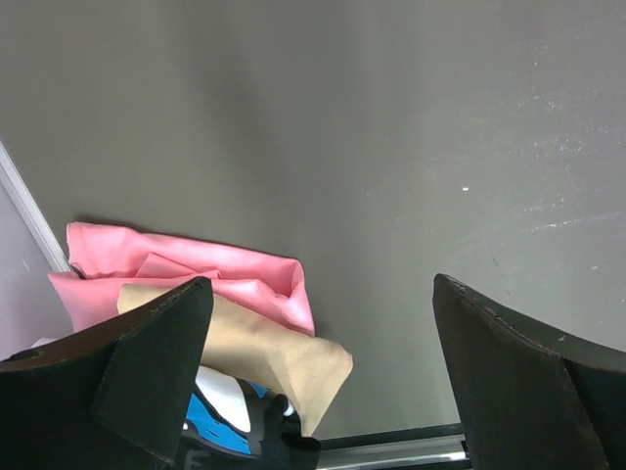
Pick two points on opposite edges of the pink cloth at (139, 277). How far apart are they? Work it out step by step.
Actual size ≈ 20.6 cm
Opposite edges: (49, 276), (303, 281)
Size in pixels = sqrt((303 - 49)^2 + (281 - 276)^2) = 254 px
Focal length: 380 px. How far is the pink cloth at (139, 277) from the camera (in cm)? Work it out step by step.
Distance = focal length * actual size / size in pixels = 380 * 20.6 / 254 = 30.8 cm
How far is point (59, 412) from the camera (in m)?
0.064
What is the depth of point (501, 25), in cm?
22.6
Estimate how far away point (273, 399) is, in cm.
24.1
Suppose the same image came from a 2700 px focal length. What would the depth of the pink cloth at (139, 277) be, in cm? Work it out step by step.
Distance = focal length * actual size / size in pixels = 2700 * 20.6 / 254 = 219.0 cm
